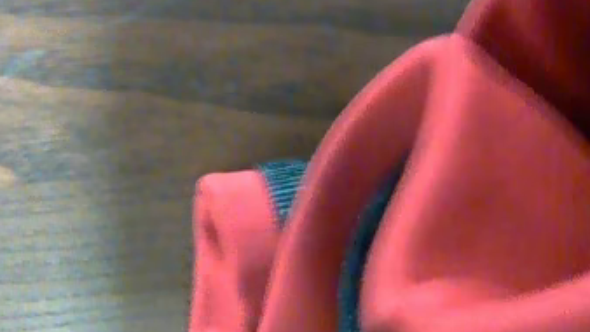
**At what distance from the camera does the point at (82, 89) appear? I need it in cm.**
11.6 cm

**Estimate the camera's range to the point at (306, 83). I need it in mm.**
113 mm

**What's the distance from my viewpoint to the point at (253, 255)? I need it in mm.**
101 mm

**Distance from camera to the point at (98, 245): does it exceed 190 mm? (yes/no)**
No

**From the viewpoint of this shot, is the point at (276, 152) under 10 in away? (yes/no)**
Yes

